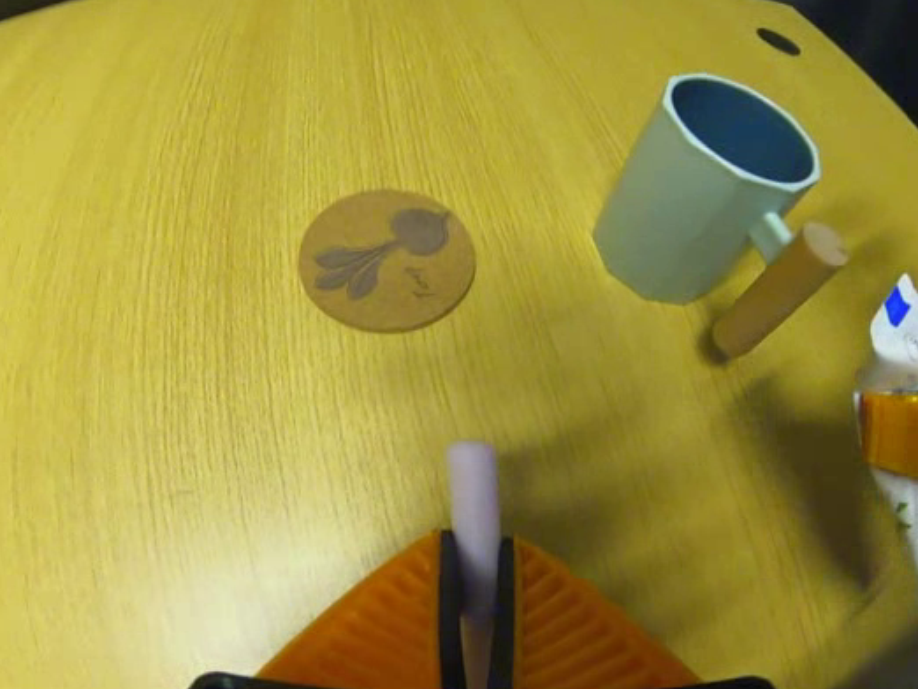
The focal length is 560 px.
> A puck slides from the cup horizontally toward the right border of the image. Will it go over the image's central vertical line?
No
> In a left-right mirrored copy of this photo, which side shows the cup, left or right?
Left
